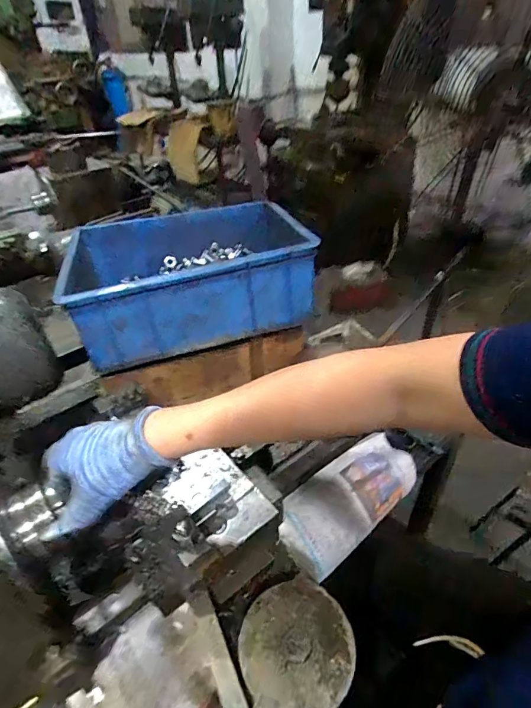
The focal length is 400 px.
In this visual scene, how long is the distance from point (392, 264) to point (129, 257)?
177.4 centimetres

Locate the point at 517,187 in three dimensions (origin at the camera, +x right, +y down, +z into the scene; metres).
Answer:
(1.032, -0.683, 1.651)

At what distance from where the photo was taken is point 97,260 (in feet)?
2.649

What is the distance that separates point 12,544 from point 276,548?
0.841ft

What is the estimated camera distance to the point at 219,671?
33.6 centimetres

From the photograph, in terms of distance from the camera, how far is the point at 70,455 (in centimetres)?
34.4

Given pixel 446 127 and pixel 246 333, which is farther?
pixel 446 127

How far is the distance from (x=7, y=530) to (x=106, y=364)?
0.298 meters

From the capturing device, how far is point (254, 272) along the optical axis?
0.617 meters

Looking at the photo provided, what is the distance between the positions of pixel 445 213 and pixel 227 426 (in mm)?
1724

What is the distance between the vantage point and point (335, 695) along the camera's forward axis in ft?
1.071

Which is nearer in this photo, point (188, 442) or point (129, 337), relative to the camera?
point (188, 442)

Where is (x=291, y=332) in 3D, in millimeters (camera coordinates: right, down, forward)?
(47, -39, 725)

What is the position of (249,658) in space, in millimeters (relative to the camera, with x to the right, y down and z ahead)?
(-14, 261, 345)

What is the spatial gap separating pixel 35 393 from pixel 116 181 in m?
0.830

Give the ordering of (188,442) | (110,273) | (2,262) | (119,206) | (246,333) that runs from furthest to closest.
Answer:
(119,206) → (2,262) → (110,273) → (246,333) → (188,442)

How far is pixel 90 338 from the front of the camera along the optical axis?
1.969ft

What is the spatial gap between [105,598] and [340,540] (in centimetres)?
31.6

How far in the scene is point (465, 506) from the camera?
4.327 feet

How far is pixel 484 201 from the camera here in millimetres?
1673

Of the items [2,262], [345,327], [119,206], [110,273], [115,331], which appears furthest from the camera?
[119,206]

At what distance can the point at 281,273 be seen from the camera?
634 millimetres

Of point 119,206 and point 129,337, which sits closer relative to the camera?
point 129,337
